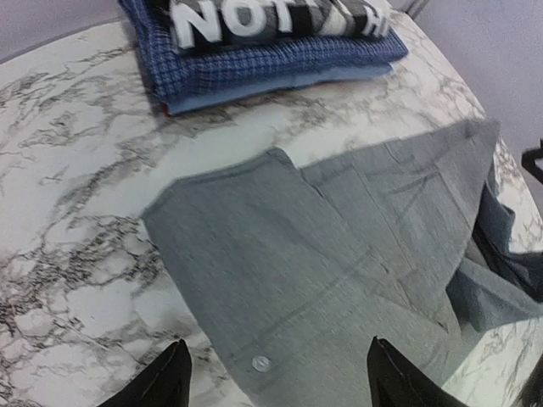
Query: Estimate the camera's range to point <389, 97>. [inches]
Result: 13.8 in, roughly.
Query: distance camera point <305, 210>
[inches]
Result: Its depth is about 9.5 in.
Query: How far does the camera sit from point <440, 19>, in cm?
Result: 47.8 cm from the camera.
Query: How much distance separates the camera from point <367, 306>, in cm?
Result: Depth: 22.2 cm.
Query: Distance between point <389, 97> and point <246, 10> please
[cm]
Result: roughly 24.3 cm
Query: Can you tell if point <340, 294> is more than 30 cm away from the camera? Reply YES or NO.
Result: NO
